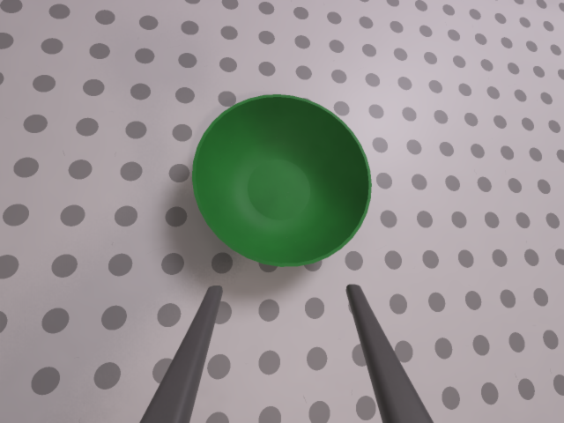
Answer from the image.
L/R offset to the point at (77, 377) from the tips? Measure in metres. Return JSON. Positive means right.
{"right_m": -0.177}
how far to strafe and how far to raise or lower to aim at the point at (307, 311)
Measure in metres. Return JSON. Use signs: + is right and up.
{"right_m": 0.025, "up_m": -0.121}
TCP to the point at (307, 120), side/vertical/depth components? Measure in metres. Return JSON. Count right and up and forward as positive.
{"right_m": 0.026, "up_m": 0.047, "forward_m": 0.192}
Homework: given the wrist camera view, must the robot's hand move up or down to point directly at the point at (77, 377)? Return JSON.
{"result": "down"}
